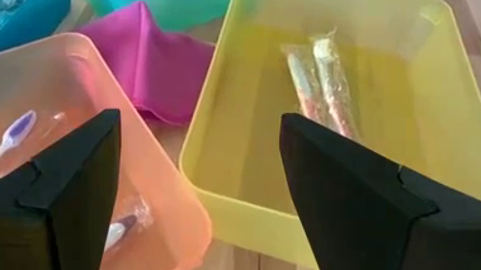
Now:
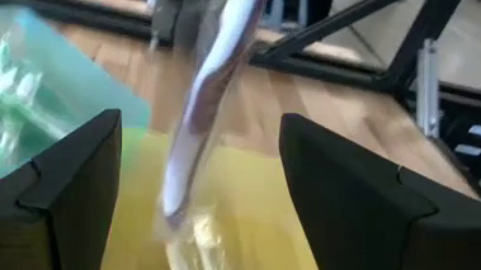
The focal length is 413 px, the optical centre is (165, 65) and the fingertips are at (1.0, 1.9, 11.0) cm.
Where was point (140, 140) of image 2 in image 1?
out of view
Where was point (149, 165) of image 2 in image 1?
out of view
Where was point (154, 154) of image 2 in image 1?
out of view
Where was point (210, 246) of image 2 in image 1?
[327, 60]
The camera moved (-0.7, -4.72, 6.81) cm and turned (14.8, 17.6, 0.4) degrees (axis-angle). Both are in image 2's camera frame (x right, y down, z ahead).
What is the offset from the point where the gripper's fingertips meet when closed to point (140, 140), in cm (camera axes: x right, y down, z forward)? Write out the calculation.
Same point in image 1: out of view, so can't triangulate
Depth by eye: about 34.4 cm
Right of the camera = (x - centre x) * depth / focal length = (140 - 165) * 34.4 / 413 = -2.1 cm
Down from the camera = (y - centre y) * depth / focal length = (140 - 65) * 34.4 / 413 = 6.2 cm
Offset = (right, down, depth) - fingertips = (-2.1, 6.2, 34.4) - (1.0, 1.9, 11.0) = (-3.1, 4.3, 23.4) cm
If I closed now, would that point be between the fingertips? no
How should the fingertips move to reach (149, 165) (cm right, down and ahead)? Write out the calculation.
Same point in image 1: out of view, so can't triangulate
Depth by eye: about 35.5 cm
Right of the camera = (x - centre x) * depth / focal length = (149 - 165) * 35.5 / 413 = -1.4 cm
Down from the camera = (y - centre y) * depth / focal length = (165 - 65) * 35.5 / 413 = 8.6 cm
Offset = (right, down, depth) - fingertips = (-1.4, 8.6, 35.5) - (1.0, 1.9, 11.0) = (-2.4, 6.7, 24.5) cm
If I closed now, would that point be between the fingertips? no
